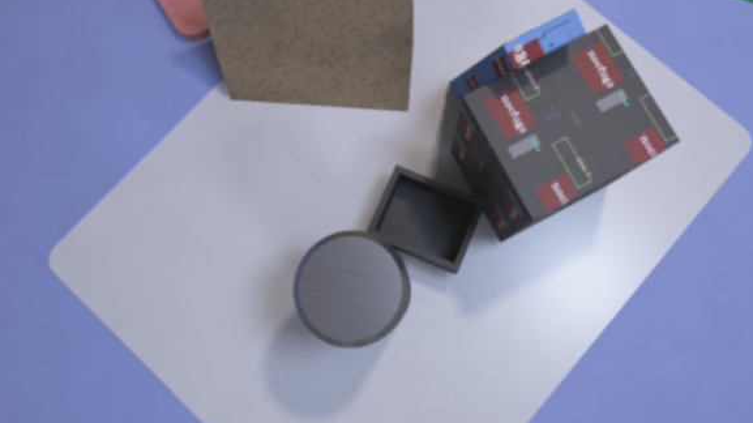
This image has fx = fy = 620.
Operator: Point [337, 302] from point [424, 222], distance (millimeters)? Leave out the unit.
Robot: 141
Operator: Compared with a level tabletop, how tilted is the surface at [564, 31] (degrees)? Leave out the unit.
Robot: 15
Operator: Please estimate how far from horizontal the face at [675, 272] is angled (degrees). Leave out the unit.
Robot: 0
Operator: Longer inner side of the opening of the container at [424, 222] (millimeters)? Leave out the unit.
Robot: 61
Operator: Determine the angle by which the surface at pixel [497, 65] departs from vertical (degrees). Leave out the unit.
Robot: 0
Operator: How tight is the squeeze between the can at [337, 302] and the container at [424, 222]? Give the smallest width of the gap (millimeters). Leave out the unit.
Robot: 4
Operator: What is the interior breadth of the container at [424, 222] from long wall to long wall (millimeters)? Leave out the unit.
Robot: 45
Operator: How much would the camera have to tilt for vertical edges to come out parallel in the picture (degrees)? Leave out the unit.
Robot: 81
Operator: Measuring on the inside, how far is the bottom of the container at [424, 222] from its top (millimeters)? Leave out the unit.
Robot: 32
